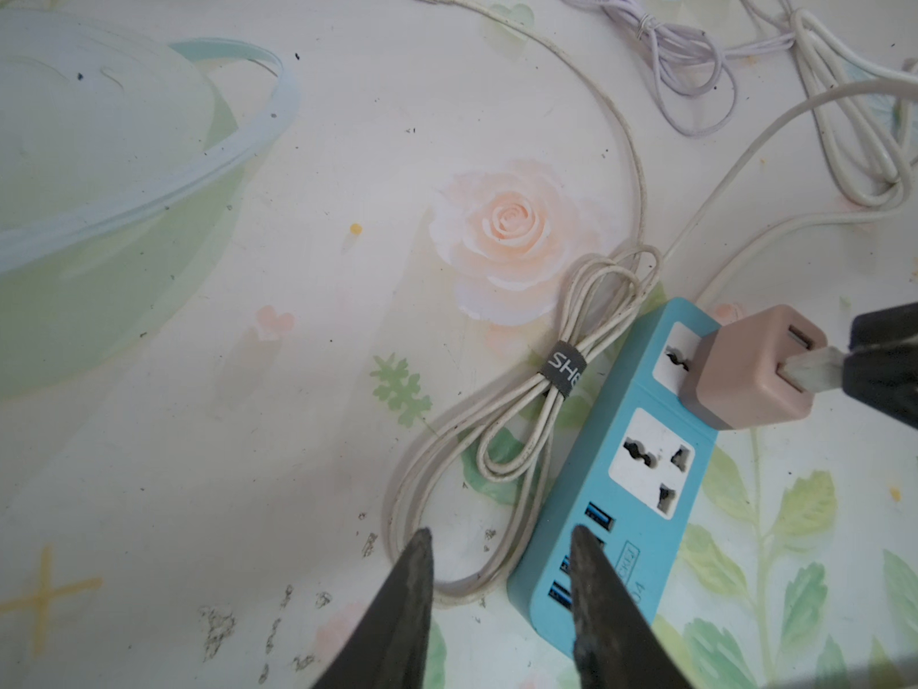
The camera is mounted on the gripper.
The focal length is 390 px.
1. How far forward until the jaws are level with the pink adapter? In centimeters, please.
Roughly 6.3 cm
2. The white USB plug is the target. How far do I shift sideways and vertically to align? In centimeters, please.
Right by 11.0 cm and up by 1.7 cm
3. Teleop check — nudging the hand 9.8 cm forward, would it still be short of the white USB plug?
Nope
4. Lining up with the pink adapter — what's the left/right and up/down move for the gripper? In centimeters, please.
Right by 9.5 cm and up by 0.9 cm
